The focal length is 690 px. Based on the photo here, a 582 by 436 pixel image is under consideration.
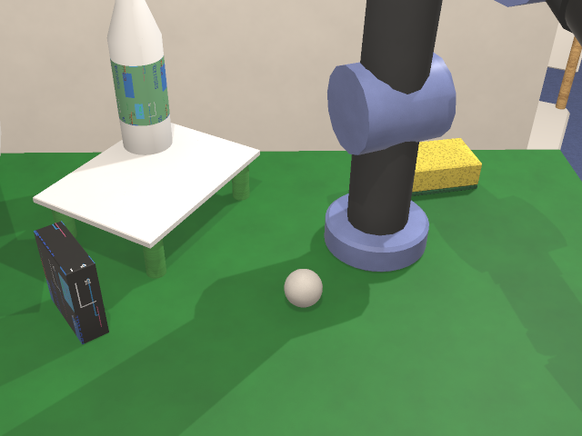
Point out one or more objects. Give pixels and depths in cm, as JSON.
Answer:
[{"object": "ball", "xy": [303, 288], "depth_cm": 69.0}, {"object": "box", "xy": [72, 282], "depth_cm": 62.5}, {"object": "sponge", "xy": [445, 167], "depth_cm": 86.6}]

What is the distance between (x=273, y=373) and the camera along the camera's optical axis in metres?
0.64

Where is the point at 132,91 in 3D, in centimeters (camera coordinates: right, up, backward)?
(-18.0, 14.4, -78.5)

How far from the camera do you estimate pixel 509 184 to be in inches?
35.71

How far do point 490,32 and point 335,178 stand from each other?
34.2 centimetres

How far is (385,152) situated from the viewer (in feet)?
2.28

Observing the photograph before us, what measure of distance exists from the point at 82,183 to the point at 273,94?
14.84 inches

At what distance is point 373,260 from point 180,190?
0.752 ft

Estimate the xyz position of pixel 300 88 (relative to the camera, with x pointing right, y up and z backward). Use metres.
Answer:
(0.015, 0.199, -1.056)

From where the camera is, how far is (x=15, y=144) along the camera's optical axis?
1.09m

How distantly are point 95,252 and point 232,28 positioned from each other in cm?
40.2

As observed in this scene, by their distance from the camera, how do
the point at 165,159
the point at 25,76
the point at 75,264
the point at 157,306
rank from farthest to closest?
the point at 25,76 > the point at 165,159 > the point at 157,306 > the point at 75,264

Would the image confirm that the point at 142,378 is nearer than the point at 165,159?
Yes

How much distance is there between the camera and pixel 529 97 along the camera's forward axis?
42.54 inches

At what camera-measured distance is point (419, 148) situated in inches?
35.50

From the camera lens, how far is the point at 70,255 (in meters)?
0.64

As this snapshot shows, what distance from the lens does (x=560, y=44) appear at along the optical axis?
186.4 centimetres

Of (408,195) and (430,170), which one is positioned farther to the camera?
(430,170)
